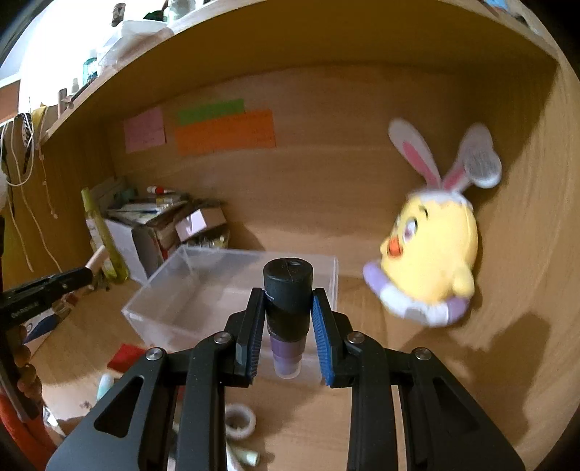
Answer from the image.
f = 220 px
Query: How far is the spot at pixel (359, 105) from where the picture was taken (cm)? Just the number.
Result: 27.3
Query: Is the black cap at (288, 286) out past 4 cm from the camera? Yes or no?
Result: yes
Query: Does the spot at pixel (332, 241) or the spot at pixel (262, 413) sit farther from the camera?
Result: spot at pixel (332, 241)
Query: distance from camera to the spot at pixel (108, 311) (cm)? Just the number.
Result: 31.3
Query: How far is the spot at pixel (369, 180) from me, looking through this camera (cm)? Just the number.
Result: 32.9
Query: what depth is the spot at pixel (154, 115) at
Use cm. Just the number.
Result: 35.7
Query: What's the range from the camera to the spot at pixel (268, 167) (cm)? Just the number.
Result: 36.5
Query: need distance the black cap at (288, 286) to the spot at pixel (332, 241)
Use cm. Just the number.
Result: 30.9
